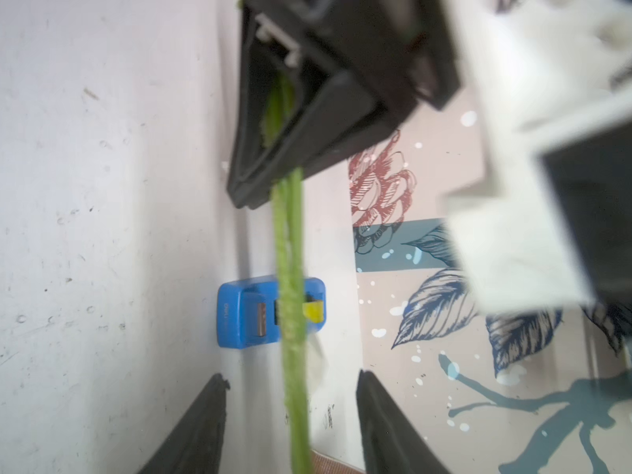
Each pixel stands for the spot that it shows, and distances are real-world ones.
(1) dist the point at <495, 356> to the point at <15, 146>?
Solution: 60.6 centimeters.
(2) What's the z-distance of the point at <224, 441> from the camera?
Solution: 22.6 centimeters.
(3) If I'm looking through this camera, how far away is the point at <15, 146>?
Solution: 12.3 centimeters.
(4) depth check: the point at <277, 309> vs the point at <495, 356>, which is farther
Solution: The point at <495, 356>.
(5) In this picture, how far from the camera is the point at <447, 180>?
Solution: 48.8 centimeters.
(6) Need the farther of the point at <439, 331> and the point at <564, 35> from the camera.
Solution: The point at <439, 331>.
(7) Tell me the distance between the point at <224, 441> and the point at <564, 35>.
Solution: 29.7 centimeters.
